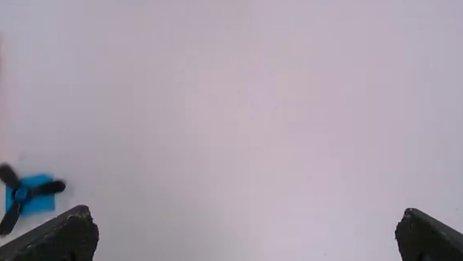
Teleop check — nudging the hand 30cm forward, would it still be short of the small blue block?
No
For alignment with the small blue block, would you move the gripper left or right?
Left
